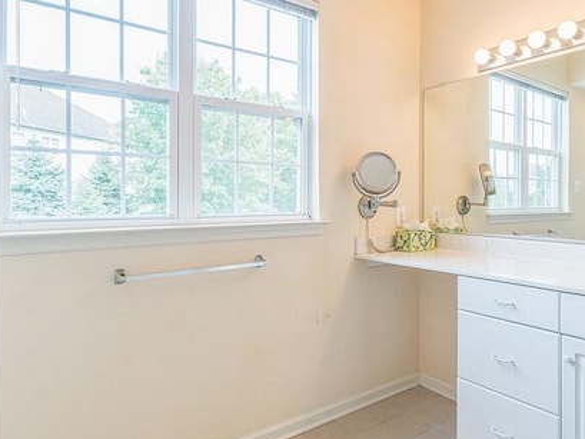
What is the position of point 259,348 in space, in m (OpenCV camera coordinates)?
(-0.15, 0.61, 2.08)

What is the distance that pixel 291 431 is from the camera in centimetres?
217

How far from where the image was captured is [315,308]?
225cm

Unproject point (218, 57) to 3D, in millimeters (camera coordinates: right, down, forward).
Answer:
(-333, -746, 1975)

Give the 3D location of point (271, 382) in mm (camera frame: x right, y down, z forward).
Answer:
(-92, 789, 2121)

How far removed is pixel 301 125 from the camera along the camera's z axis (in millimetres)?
2212

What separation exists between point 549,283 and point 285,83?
60.3 inches

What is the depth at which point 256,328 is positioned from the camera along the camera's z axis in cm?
207

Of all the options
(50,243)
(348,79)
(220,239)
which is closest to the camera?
(50,243)

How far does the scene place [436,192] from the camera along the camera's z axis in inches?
99.7

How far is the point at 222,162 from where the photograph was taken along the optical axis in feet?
6.55

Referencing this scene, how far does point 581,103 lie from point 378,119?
3.45 ft

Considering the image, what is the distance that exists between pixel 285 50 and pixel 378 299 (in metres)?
1.49

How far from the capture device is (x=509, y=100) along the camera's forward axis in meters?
2.14

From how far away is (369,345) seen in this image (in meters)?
2.46

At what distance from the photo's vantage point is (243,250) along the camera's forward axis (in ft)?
6.60

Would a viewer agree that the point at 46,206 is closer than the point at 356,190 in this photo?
Yes

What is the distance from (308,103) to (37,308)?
1.46m

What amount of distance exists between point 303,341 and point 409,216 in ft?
3.31

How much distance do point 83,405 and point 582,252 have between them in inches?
86.3

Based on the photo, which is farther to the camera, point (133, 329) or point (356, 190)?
point (356, 190)

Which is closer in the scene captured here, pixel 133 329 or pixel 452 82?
pixel 133 329

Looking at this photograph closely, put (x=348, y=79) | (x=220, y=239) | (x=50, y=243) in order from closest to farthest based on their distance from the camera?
1. (x=50, y=243)
2. (x=220, y=239)
3. (x=348, y=79)
